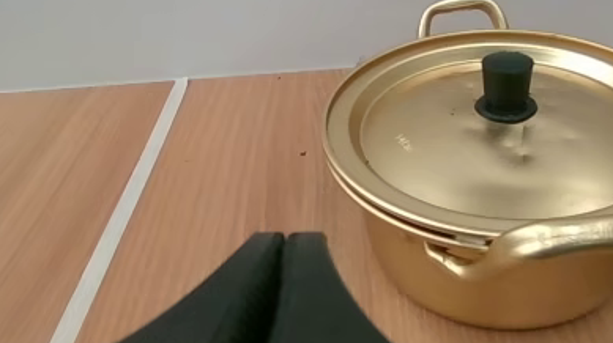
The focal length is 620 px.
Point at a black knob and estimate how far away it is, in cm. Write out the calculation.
Location: (506, 103)
Edge pixels: (503, 121), (515, 53)
Apparent size = √((515 - 503)² + (121 - 53)²) = 69 px
Physical size ≈ 3.0 cm
Distance from the camera = focal length · physical size / apparent size = 620 · 3.0 / 69 = 27.0 cm
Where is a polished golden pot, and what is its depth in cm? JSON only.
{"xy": [512, 161], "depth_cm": 25.0}
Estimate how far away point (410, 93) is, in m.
0.305
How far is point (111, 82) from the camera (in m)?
0.501
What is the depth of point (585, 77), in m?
0.309
